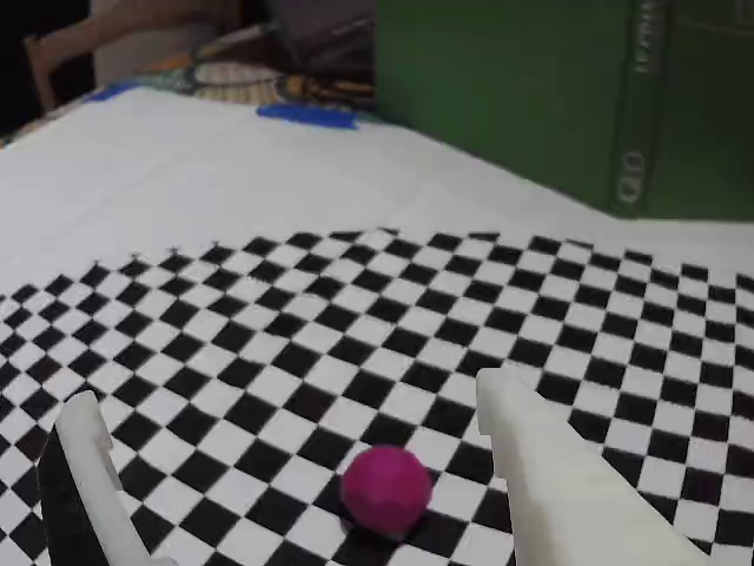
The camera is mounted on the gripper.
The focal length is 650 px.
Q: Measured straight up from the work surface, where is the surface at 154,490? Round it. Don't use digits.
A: Zero inches.
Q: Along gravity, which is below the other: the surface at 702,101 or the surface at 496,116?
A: The surface at 496,116.
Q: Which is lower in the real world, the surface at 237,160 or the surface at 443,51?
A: The surface at 237,160.
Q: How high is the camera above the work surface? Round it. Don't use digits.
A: Eight inches.
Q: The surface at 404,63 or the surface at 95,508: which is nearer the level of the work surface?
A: The surface at 404,63.
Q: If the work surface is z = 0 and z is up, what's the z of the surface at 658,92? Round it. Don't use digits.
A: Four inches.
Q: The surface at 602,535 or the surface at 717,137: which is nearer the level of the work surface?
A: The surface at 717,137.
